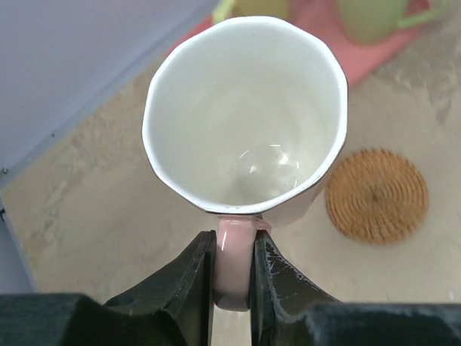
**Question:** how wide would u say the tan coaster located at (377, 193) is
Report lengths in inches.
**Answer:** 4.2 inches.

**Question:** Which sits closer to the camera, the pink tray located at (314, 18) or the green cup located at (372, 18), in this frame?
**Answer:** The green cup.

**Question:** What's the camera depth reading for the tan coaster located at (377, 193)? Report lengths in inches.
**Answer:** 14.0 inches.

